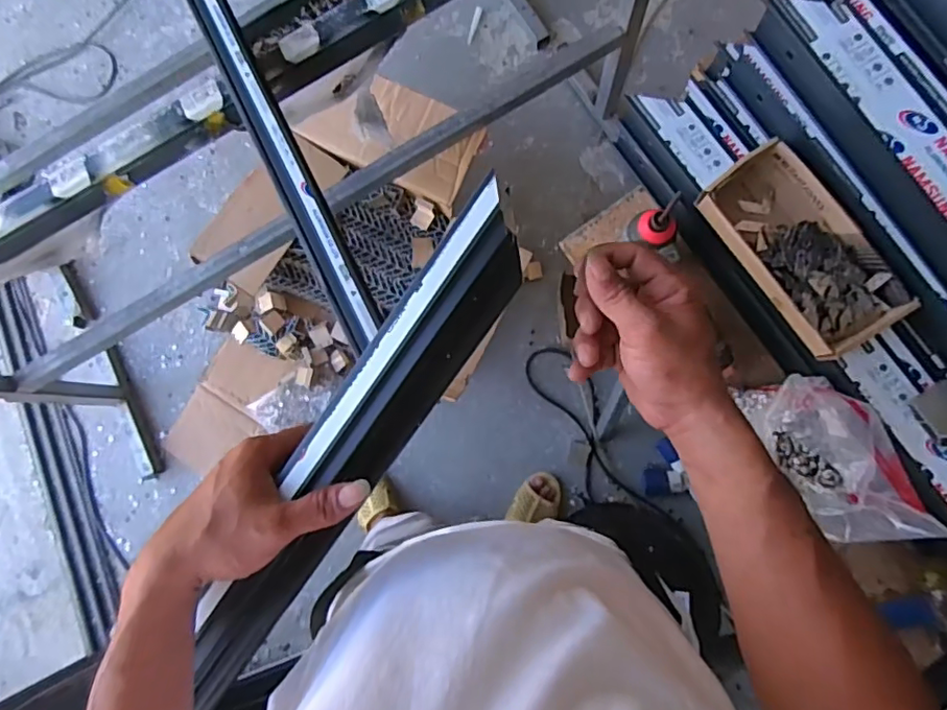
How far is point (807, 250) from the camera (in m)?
0.558
